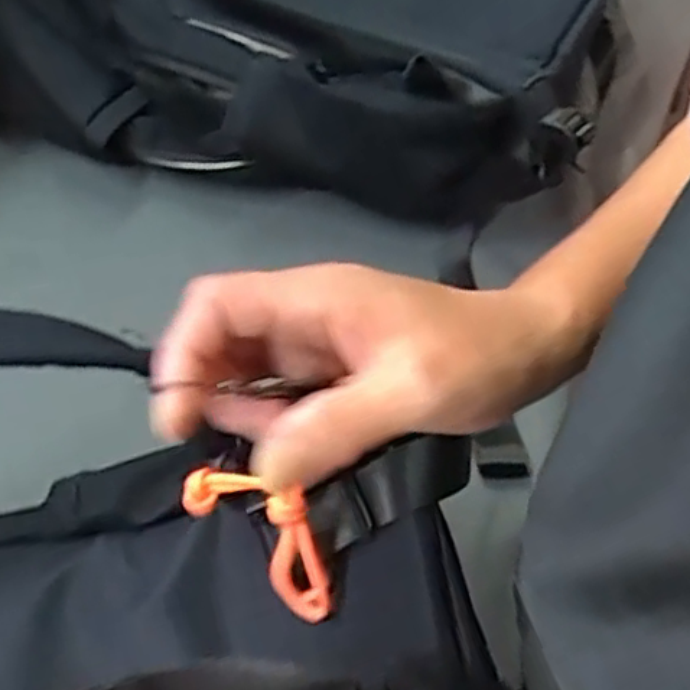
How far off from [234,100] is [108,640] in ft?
1.166

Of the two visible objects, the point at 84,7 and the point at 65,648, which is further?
the point at 84,7

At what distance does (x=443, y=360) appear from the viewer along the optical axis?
0.247m

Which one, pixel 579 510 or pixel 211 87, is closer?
pixel 579 510

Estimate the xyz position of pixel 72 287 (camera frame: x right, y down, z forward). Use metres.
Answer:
(-0.199, -0.042, 0.624)

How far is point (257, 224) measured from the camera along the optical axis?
1.974ft

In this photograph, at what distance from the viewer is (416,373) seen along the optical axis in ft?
0.794

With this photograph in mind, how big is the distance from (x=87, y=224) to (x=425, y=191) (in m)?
0.261

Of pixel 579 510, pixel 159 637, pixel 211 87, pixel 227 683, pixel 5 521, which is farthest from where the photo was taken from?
pixel 211 87

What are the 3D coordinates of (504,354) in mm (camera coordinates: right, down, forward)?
(49, 3, 259)

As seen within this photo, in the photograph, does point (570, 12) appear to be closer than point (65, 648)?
No

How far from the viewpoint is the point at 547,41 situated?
1.859ft

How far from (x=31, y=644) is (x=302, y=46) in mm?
403

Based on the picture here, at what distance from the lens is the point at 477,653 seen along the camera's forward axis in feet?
1.045

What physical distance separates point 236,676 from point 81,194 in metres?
0.471

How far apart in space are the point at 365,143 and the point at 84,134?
0.707 ft

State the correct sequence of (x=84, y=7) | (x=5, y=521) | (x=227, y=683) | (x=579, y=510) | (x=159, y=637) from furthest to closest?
(x=84, y=7) > (x=5, y=521) > (x=159, y=637) > (x=227, y=683) > (x=579, y=510)

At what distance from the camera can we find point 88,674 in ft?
1.140

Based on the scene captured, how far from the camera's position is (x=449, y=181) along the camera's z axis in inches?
21.22

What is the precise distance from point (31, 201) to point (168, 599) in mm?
386

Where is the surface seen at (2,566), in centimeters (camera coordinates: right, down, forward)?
(-14.8, 9.5, 38.0)

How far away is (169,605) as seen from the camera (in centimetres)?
35.5

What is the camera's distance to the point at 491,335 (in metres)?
0.262
